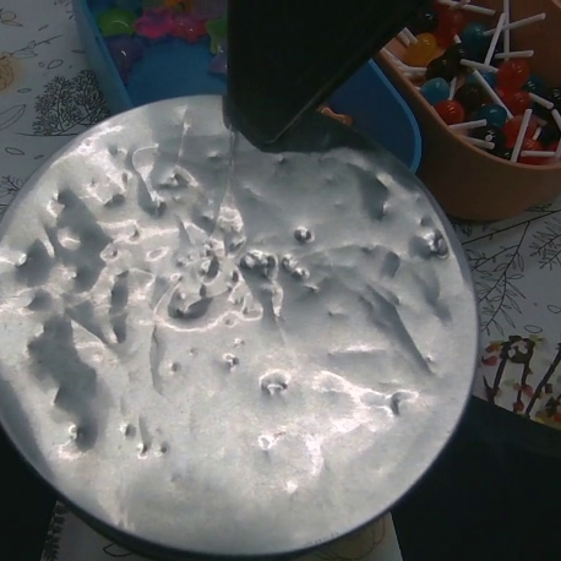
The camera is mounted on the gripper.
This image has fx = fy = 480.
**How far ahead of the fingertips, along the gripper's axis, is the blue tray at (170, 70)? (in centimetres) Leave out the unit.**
15.4

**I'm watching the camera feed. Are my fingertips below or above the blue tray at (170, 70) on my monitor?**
Below.

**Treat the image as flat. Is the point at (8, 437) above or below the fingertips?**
Below.

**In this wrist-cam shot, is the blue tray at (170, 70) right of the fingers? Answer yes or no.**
No.

